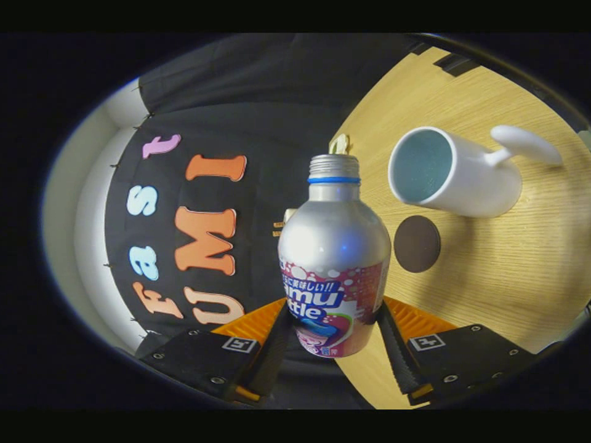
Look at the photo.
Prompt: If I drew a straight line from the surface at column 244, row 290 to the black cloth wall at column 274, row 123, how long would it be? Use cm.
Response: ~72.3 centimetres

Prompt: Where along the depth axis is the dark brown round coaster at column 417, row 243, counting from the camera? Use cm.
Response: 18.3 centimetres or so.

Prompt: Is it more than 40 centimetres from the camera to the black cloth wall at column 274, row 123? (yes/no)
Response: Yes.

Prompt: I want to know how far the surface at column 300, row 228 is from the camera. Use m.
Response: Looks like 0.100 metres.

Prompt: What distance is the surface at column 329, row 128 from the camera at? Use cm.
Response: I'd say 68.4 centimetres.

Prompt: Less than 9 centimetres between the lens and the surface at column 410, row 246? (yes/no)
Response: No.

